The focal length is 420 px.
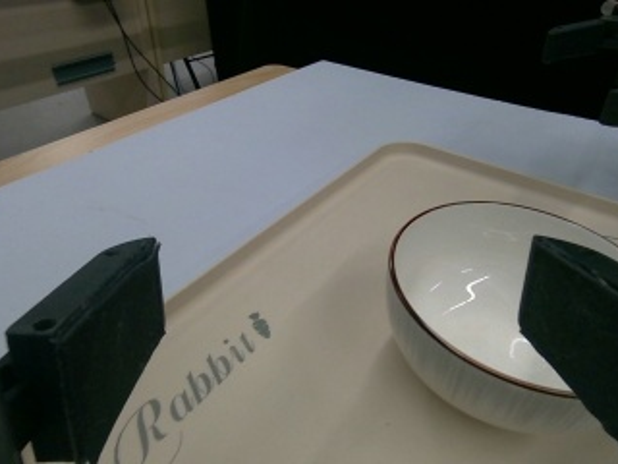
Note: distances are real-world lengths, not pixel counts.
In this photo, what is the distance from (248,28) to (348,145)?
1012 mm

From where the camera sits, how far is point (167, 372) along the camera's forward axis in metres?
0.21

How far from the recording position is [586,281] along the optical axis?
0.247 ft

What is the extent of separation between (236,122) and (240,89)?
0.509 feet

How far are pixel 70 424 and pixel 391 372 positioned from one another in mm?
180

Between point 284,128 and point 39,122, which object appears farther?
point 39,122

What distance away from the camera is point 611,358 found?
0.07 metres

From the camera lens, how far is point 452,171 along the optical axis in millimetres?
386

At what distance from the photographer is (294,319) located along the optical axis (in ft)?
0.79

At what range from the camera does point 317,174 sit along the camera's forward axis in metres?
0.38

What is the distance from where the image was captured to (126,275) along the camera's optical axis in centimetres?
7.5

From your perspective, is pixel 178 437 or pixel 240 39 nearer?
pixel 178 437

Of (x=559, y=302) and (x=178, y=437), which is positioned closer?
(x=559, y=302)

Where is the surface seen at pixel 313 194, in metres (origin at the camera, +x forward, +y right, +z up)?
(0.327, 0.004, 0.029)

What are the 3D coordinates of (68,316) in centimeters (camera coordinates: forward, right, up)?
(6.1, -3.6, -1.2)

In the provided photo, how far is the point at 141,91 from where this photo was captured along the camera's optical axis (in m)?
1.57

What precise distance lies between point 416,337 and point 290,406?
74 millimetres

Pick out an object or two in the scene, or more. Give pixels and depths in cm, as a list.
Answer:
- bowl (476, 290): 22.8 cm
